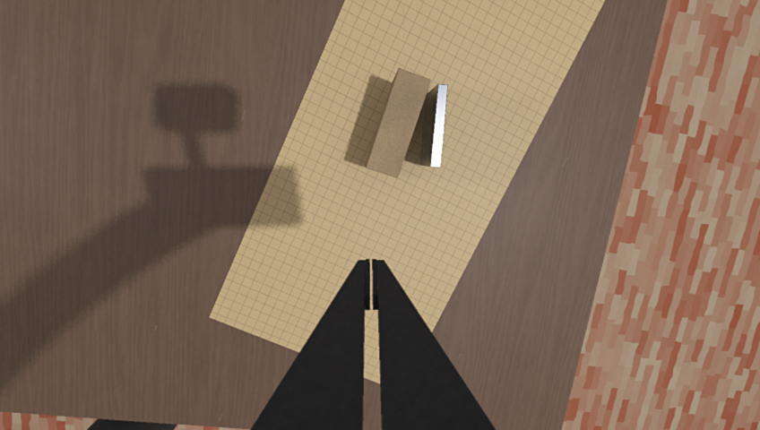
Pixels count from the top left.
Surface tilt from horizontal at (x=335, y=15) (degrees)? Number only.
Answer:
4
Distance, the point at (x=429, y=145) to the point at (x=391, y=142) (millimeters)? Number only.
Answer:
47
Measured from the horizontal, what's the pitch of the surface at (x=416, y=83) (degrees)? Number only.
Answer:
0
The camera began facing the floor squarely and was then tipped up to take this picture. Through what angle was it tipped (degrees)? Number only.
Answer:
10
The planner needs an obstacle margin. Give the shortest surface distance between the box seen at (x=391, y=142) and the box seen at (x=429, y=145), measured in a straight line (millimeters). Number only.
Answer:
8
